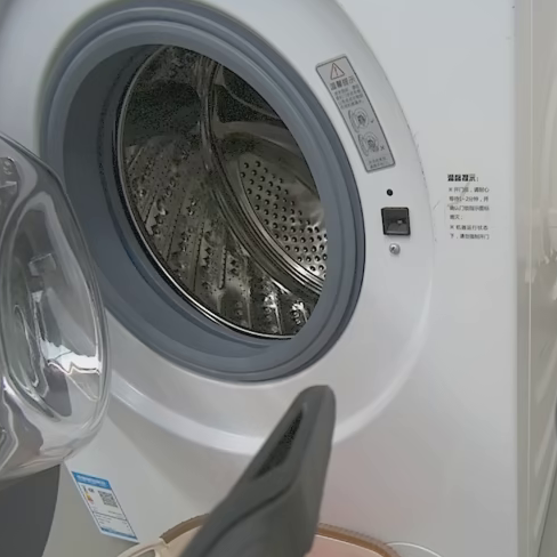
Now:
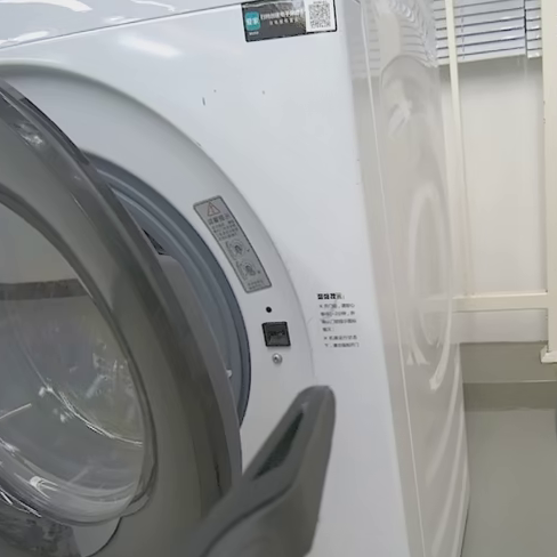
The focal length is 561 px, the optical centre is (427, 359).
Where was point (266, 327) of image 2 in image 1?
[385, 212]
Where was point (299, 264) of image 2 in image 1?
[430, 138]
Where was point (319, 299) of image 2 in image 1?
[449, 181]
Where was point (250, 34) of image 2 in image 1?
out of view
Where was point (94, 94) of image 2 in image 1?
out of view
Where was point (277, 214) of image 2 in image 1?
[411, 76]
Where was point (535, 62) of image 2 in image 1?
out of view
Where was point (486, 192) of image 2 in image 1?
out of view
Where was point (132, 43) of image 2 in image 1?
out of view
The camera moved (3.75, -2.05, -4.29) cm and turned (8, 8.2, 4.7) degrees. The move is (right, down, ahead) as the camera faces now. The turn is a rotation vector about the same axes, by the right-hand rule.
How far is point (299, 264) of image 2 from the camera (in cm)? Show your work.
Match in image 1: (430, 138)
Lens distortion: small
With the camera's turn undone = (430, 138) rotated by (-8, -8.2, -4.7) degrees = (336, 226)
Disparity in y = 226 - 264 = -38 px
Pixels from centre = 226 - 359 = -133 px
Depth = (focal length * move down - pixels from centre * move ahead) / disparity = (561 * (-2.05) - (-133) * (-4.29)) / (-38) = (-1150.05 - 570.57) / (-38) = -1720.62 / (-38) = 45.3 cm
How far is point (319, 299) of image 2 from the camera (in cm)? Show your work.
Match in image 1: (449, 181)
Lens distortion: small
With the camera's turn undone = (449, 181) rotated by (-8, -8.2, -4.7) degrees = (358, 265)
Disparity in x = 358 - 319 = 39 px
Pixels from centre = 358 - 427 = -69 px
Depth = (focal length * move right - pixels from centre * move ahead) / disparity = (561 * 3.75 - (-69) * (-4.29)) / 39 = (2103.75 - 296.01) / 39 = 1807.74 / 39 = 46.4 cm
